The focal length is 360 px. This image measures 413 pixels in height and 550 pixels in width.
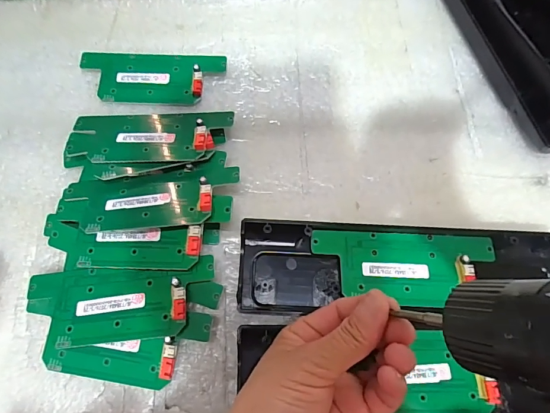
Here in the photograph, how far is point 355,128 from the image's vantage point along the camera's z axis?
327 millimetres

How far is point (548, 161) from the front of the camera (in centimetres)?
32.7

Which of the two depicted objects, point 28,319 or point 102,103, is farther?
point 102,103

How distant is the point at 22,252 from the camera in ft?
0.891

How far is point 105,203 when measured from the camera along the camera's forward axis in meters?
0.266

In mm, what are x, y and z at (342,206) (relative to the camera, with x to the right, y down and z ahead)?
(55, 0, 301)

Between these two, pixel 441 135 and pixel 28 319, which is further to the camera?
pixel 441 135

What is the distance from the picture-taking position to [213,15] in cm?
36.4

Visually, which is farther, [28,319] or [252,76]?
[252,76]

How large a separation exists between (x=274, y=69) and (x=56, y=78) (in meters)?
0.207

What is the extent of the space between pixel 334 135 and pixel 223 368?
0.695 ft

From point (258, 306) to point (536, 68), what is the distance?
0.306 meters

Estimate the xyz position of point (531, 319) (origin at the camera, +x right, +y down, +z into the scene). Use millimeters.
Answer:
(74, 33, 108)

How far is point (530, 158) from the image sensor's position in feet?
1.073

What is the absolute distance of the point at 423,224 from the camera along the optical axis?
0.300 meters

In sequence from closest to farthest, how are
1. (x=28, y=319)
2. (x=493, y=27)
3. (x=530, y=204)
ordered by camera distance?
1. (x=28, y=319)
2. (x=530, y=204)
3. (x=493, y=27)

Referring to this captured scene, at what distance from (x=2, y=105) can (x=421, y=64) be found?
0.398 m

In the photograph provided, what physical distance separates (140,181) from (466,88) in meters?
0.311

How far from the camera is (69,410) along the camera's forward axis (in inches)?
9.37

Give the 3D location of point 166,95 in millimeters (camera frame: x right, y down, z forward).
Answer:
(-101, -103, 327)

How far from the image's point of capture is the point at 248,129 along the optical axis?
0.325 m

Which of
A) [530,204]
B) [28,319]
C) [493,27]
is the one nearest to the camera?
[28,319]

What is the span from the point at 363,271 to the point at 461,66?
0.233m
